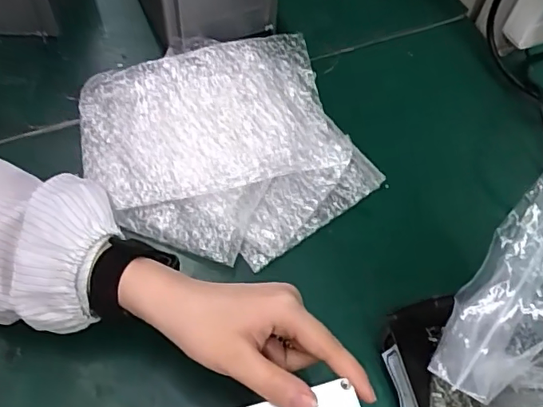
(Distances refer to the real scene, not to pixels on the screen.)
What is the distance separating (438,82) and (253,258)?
0.28m

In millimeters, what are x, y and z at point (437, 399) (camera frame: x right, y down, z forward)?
(118, 140, 378)

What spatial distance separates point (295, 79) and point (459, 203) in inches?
7.72

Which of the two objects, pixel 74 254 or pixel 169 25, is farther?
pixel 169 25

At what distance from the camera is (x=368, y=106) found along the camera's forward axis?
0.55 metres

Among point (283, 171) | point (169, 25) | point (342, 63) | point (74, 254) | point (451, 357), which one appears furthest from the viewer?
point (342, 63)

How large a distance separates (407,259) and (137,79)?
0.30m

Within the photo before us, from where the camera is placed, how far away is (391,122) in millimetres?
538

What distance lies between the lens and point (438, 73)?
1.842 ft

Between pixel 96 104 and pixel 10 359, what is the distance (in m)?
0.23

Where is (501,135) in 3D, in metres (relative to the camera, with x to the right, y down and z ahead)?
(0.232, -0.069, 0.536)

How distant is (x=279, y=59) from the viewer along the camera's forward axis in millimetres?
511

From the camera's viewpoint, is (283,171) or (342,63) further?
(342,63)

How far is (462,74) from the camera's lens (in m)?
0.56

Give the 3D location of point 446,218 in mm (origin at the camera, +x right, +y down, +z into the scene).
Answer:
(165, 14, 499)

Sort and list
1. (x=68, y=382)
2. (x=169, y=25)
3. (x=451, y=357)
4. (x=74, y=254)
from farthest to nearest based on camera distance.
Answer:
(x=169, y=25), (x=68, y=382), (x=74, y=254), (x=451, y=357)

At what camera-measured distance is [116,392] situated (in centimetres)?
39.7

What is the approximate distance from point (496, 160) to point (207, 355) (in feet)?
1.18

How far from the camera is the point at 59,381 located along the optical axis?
1.295 ft

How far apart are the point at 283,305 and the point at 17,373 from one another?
221 millimetres

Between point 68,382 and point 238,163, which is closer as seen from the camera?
point 68,382

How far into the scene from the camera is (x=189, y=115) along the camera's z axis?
48.9cm

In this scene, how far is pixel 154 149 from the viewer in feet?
1.55
